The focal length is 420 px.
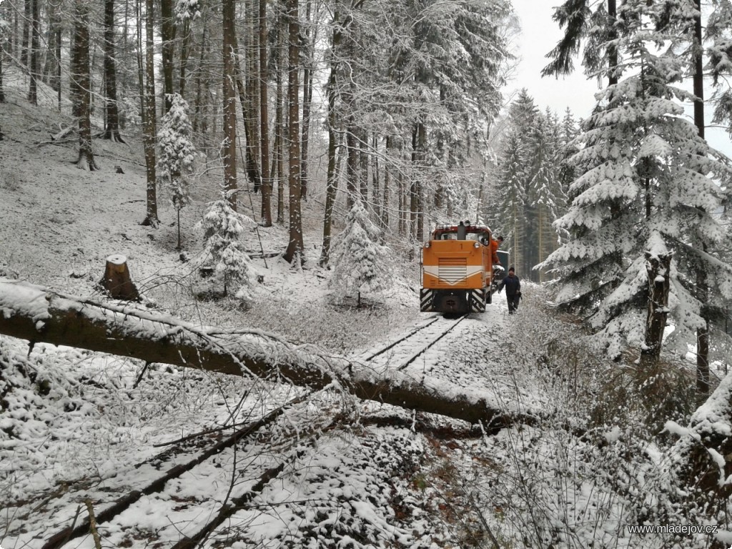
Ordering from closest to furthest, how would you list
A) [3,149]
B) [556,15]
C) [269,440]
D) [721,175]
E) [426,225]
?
[269,440] < [721,175] < [556,15] < [3,149] < [426,225]

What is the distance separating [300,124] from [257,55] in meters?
6.93

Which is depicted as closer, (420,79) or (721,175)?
(721,175)

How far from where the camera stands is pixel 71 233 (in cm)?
1402

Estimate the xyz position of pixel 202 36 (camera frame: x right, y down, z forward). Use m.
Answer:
(-8.48, -12.37, 21.95)

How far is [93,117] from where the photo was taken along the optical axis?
32.7 m

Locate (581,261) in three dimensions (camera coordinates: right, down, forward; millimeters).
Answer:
(5589, -343, 10969)

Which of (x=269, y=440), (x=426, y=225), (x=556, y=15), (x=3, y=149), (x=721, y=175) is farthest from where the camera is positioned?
(x=426, y=225)

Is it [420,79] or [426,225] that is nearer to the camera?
[420,79]

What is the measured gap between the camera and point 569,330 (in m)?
11.0

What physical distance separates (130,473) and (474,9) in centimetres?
2292

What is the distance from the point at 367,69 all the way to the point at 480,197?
12445 millimetres

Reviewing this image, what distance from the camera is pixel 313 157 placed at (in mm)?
20109

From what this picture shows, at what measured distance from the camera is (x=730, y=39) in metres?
10.3

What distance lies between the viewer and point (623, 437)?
15.0 feet

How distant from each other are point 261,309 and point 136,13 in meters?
19.0

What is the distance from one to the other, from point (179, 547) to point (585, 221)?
34.4ft

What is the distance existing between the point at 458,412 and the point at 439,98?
1639cm

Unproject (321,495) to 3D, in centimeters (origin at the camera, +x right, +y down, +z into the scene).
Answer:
(-40, 197, 377)

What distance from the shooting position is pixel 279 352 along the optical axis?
4449mm

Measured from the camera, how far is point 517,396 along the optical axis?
5961 millimetres

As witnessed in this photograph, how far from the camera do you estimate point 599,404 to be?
221 inches

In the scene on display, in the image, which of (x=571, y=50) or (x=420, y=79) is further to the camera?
(x=420, y=79)
